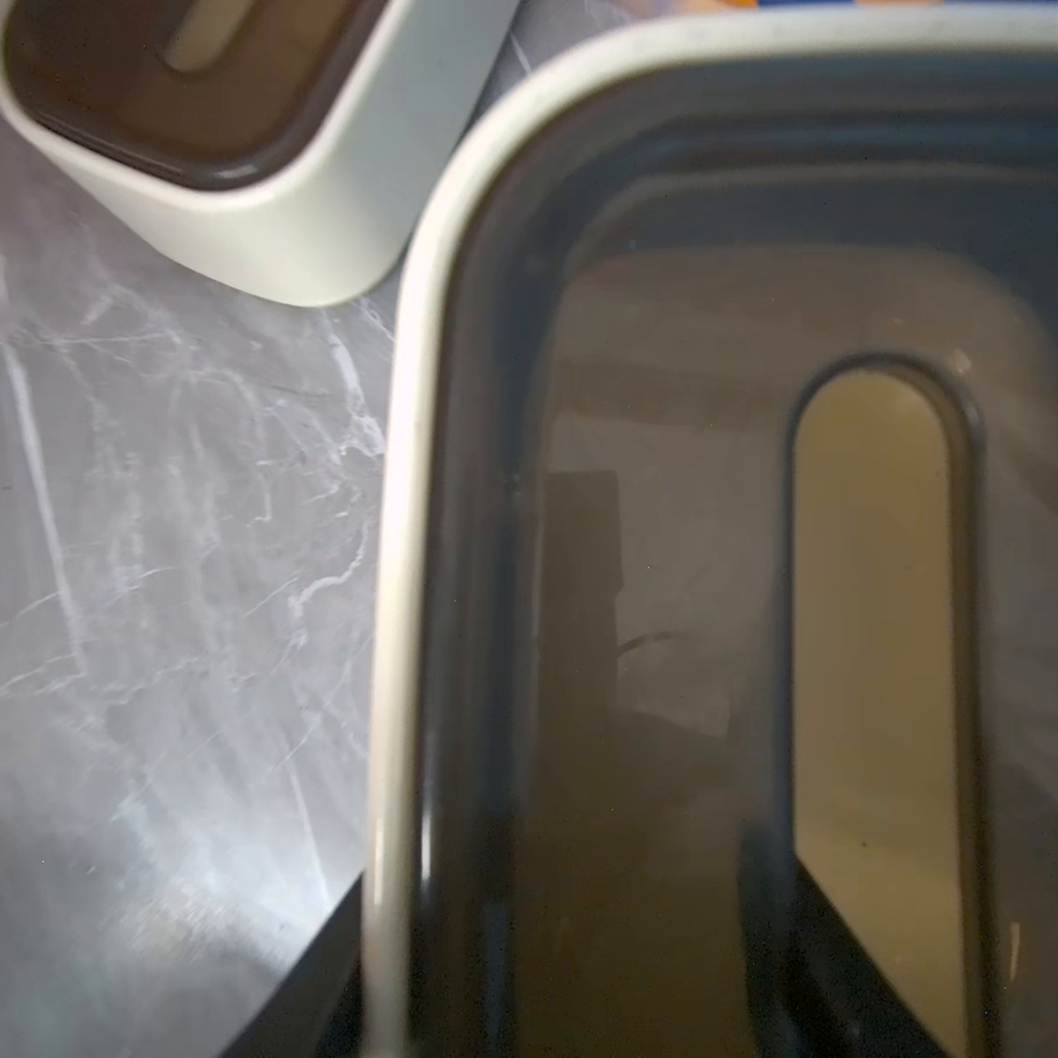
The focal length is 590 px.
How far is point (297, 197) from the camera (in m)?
0.177
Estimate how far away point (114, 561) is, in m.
0.230
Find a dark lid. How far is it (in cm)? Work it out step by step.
Position in the image: (196, 90)
Opposite edges: (14, 94), (335, 94)
Size in pixels = 335 - 14 = 321 px
True size ≈ 9.7 cm
Distance = focal length × true size / size in pixels = 590 × 9.7 / 321 = 17.8 cm
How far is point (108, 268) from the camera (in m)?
0.246
